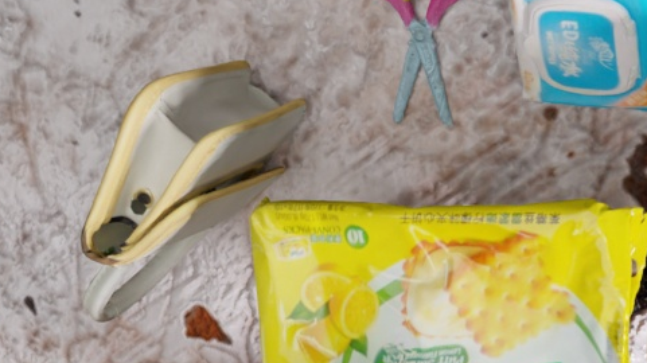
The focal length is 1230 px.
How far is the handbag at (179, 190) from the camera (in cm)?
80.9
